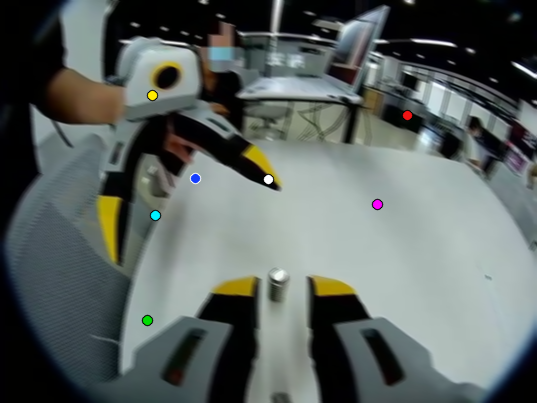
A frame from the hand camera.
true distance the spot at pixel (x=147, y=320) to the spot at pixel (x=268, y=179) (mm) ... 209
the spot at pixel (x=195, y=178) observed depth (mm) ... 342
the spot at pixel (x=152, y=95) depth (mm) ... 119
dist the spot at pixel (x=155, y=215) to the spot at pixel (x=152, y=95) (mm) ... 202
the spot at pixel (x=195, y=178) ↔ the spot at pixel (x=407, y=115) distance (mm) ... 5193
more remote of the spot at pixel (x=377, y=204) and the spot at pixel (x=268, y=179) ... spot at pixel (x=377, y=204)
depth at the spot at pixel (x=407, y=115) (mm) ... 3349
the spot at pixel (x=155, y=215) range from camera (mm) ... 262
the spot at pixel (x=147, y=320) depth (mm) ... 141
